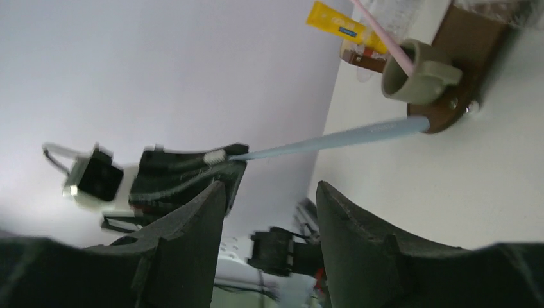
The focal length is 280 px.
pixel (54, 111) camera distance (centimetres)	78
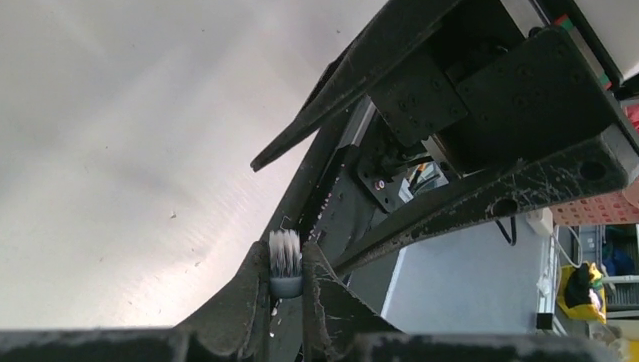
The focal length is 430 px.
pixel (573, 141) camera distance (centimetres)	17
